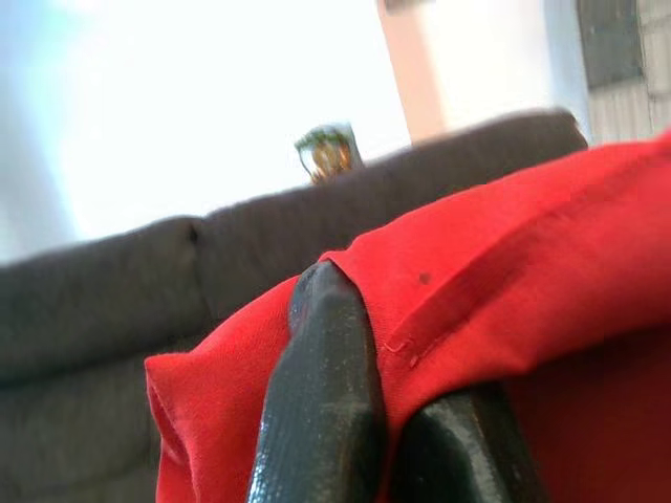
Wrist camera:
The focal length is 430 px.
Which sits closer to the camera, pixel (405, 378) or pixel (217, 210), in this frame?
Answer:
pixel (405, 378)
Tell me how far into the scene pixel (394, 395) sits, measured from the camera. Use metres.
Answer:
about 0.056 meters
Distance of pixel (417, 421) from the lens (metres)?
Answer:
about 0.055 meters
